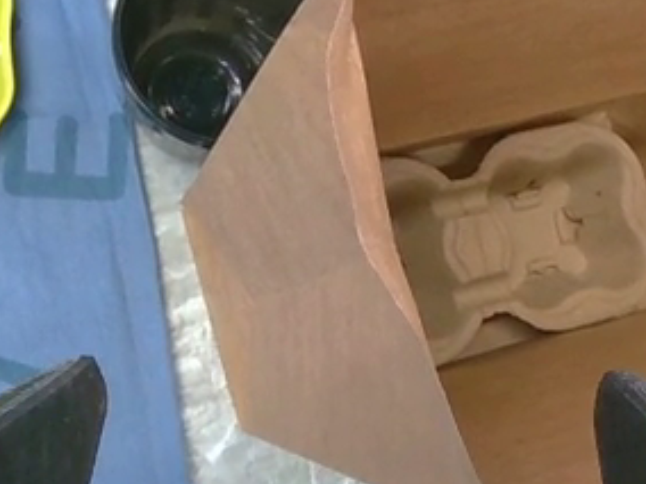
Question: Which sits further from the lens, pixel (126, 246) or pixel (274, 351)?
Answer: Pixel (126, 246) lies farther out.

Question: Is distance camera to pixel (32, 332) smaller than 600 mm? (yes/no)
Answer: Yes

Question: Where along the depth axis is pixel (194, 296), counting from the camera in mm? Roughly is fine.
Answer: It's about 450 mm away.

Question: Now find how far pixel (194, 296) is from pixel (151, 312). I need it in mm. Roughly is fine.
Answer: The distance is about 24 mm.

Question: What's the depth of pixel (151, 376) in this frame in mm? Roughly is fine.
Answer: I'd estimate 433 mm.

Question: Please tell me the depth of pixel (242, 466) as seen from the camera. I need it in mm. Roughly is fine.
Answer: That's 448 mm.

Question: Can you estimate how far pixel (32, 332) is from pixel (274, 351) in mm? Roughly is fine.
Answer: Best guess: 166 mm.

